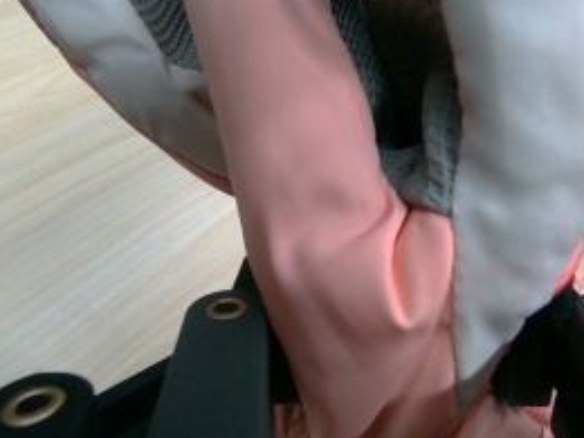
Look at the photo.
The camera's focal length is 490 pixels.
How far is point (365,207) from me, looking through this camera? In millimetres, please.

66 mm

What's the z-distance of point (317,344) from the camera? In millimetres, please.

71 mm

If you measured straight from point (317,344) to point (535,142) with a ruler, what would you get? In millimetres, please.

41 mm

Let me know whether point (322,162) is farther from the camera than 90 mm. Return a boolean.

False

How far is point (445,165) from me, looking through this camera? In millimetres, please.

63 mm

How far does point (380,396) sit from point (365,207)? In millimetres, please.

29 mm

